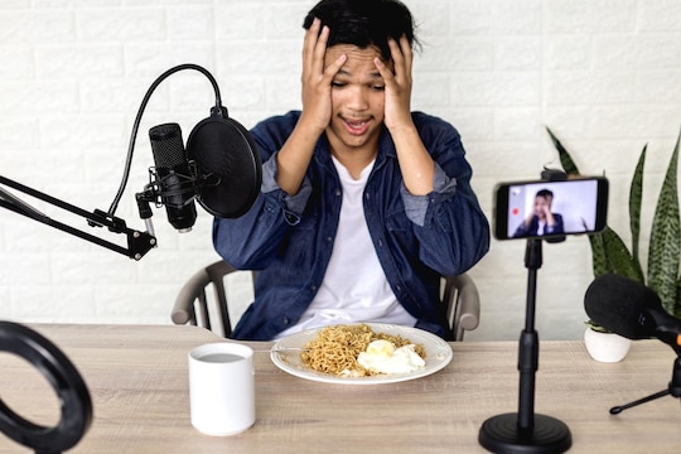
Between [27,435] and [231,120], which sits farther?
[231,120]

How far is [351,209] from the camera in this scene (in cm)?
229

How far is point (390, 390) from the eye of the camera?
157 cm

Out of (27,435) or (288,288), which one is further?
(288,288)

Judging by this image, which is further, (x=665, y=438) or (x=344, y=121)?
(x=344, y=121)

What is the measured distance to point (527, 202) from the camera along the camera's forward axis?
4.19 feet

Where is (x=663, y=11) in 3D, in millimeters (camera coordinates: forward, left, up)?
(2583, -918, 610)

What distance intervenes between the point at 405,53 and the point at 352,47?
13 centimetres

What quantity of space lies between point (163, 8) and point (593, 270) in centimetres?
145

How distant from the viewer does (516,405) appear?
1507mm

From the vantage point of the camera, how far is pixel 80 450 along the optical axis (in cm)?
135

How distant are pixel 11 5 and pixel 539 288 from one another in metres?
1.75

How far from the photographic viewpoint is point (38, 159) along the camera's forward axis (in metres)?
2.66

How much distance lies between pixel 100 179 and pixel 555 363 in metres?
1.53

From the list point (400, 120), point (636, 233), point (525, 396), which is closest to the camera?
point (525, 396)

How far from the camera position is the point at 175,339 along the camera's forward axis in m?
1.82

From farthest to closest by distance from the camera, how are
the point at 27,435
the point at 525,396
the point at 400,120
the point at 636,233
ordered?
the point at 636,233 → the point at 400,120 → the point at 525,396 → the point at 27,435

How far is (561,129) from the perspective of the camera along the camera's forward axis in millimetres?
2645

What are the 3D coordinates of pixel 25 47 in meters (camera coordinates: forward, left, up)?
(2.60, 0.90, 0.51)

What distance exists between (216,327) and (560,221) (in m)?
1.84

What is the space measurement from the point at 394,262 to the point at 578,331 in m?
0.84

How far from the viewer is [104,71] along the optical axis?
261 centimetres

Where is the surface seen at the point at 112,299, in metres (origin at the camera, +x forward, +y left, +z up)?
(2.76, 0.69, -0.22)
